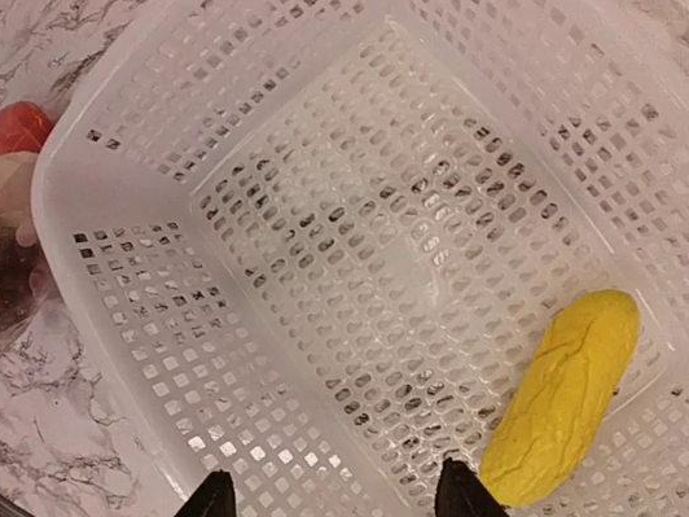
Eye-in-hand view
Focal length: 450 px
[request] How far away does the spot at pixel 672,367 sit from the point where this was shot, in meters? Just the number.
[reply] 0.201
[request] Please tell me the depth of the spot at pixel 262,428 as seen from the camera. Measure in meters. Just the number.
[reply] 0.221
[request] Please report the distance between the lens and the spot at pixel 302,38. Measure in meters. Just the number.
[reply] 0.243
